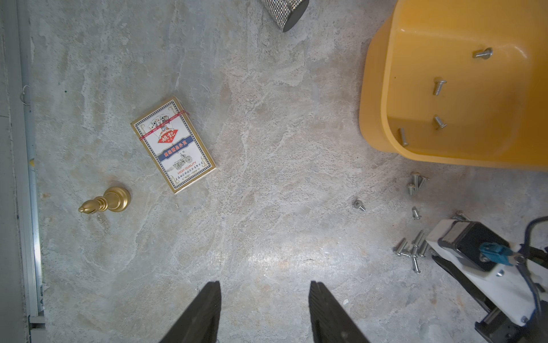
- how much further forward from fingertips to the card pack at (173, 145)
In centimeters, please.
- 14.5 centimeters
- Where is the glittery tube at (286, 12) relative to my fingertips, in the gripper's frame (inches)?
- right: 0.7 inches, then up: 5.5 inches, then forward: 7.2 inches
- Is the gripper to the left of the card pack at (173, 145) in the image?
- nope
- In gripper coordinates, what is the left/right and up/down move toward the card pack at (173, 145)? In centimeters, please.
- left: 10.6 centimeters, then up: 2.1 centimeters
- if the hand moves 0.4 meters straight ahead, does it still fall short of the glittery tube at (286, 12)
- nope
